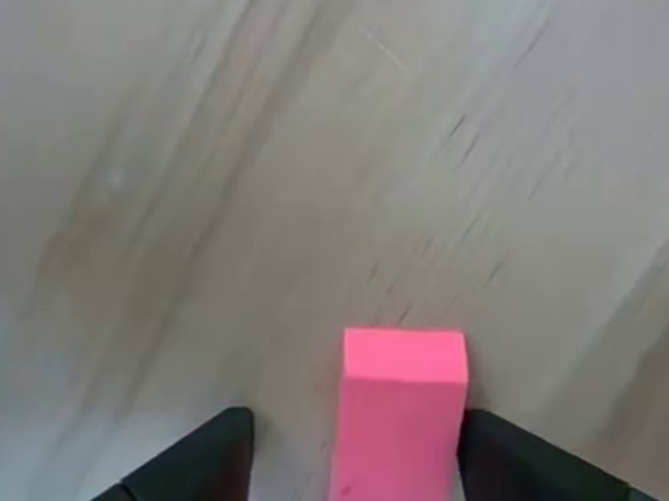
Relative to the gripper, how far over to the left or right is the pink eraser? (Unit: centimeters)

right by 0.4

